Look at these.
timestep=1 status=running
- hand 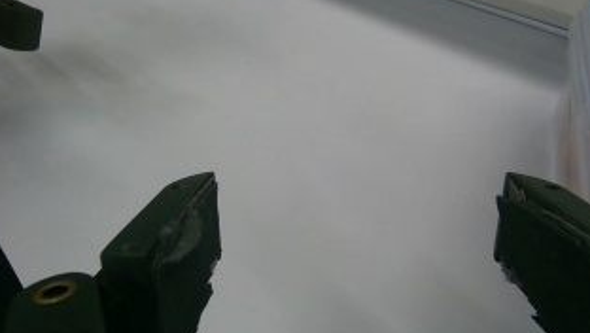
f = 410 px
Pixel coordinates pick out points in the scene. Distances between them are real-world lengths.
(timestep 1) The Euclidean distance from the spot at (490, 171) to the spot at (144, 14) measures 29.1 cm.
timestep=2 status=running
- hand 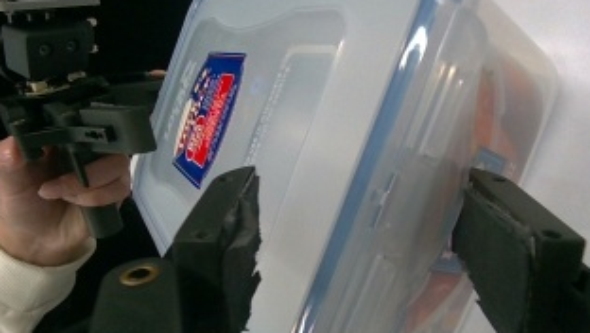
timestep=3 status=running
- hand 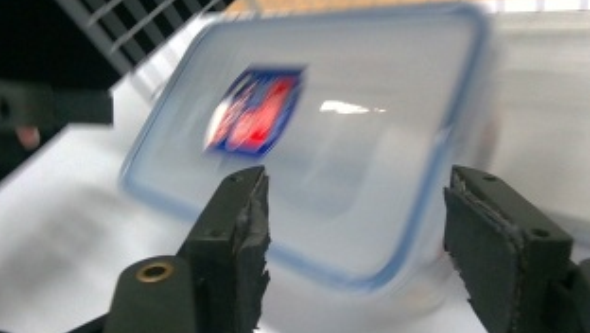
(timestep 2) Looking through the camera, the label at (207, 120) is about 16.3 cm away.
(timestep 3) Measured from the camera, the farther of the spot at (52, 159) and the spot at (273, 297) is the spot at (52, 159).
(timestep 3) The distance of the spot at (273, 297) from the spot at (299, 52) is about 13.6 cm.
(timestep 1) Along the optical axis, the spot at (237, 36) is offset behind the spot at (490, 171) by 10.5 cm.
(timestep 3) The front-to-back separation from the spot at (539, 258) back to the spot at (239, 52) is 18.7 cm.
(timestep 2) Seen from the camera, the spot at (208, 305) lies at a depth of 7.3 cm.
